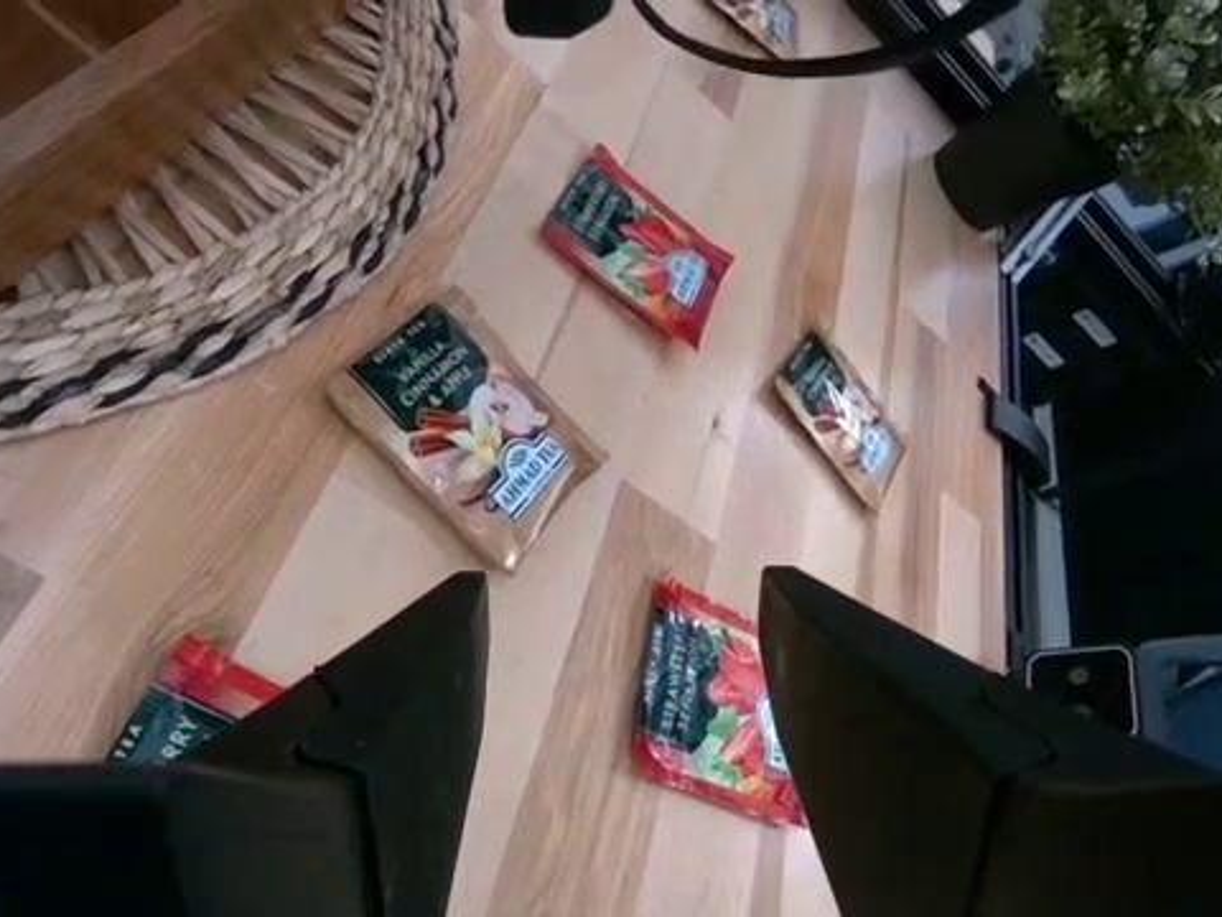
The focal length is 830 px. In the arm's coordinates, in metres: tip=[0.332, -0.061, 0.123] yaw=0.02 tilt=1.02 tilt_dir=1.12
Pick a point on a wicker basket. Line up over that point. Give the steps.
Wicker basket: pixel (271, 220)
Going straight down, the gripper lands at: (293, 752)
Offset right in the image ≈ -0.035 m
Offset up in the image ≈ 0.141 m
Image right, in the arm's axes = (cos(yaw), sin(yaw)) = (cos(0.02), sin(0.02)) = (1.000, 0.020)
Image up, in the arm's axes = (-sin(yaw), cos(yaw)) = (-0.020, 1.000)
Move = offset right × image right + offset up × image up = -0.035 × (1.000, 0.020) + 0.141 × (-0.020, 1.000) = (-0.038, 0.140) m
New position = tip + move = (0.332, -0.061) + (-0.038, 0.140) = (0.294, 0.079) m
Length of the move = √((-0.038)² + 0.140²) = 0.145 m
Already lined up (within 0.02 m)? 0.145 ≥ 0.02, so no
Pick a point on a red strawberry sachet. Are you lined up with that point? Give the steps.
Red strawberry sachet: pixel (614, 230)
Going straight down, the gripper lands at: (293, 752)
Offset right in the image ≈ 0.089 m
Offset up in the image ≈ 0.203 m
Image right, in the arm's axes = (cos(yaw), sin(yaw)) = (cos(0.02), sin(0.02)) = (1.000, 0.020)
Image up, in the arm's axes = (-sin(yaw), cos(yaw)) = (-0.020, 1.000)
Move = offset right × image right + offset up × image up = 0.089 × (1.000, 0.020) + 0.203 × (-0.020, 1.000) = (0.085, 0.205) m
New position = tip + move = (0.332, -0.061) + (0.085, 0.205) = (0.417, 0.144) m
Length of the move = √(0.085² + 0.205²) = 0.222 m
Lined up (within 0.02 m)? 0.222 ≥ 0.02, so no
